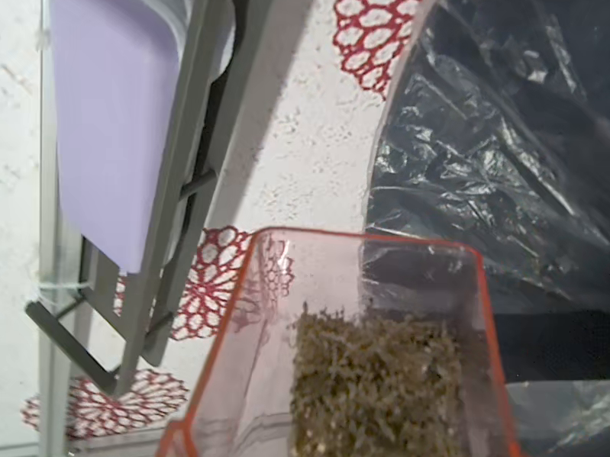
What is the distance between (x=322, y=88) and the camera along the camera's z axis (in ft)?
1.353

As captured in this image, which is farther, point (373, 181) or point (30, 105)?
point (30, 105)

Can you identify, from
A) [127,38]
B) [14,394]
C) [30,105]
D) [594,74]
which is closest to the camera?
[594,74]

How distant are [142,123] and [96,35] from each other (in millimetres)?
39

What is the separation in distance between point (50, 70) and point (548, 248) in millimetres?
294

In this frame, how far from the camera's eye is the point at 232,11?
0.737ft

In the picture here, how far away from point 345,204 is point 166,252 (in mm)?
256

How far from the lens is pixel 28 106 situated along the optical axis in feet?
1.192

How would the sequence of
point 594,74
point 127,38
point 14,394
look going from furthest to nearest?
point 14,394, point 127,38, point 594,74

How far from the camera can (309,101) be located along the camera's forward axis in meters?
0.421

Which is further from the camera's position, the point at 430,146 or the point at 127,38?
the point at 127,38

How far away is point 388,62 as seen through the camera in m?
0.407

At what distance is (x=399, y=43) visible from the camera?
1.296ft

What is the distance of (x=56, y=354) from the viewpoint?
0.573 m

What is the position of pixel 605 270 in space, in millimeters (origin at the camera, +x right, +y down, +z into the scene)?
(121, 16, 198)

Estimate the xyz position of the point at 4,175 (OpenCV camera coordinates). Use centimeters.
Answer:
(-22.3, -3.8, 40.2)

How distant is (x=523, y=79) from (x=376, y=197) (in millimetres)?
70

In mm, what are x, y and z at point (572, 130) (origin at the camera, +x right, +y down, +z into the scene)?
(104, -35, 190)

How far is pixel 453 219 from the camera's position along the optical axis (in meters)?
0.205

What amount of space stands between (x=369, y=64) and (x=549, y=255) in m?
0.248

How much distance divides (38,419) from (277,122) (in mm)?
491

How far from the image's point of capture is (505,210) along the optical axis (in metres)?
0.198

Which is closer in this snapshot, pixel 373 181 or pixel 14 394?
pixel 373 181
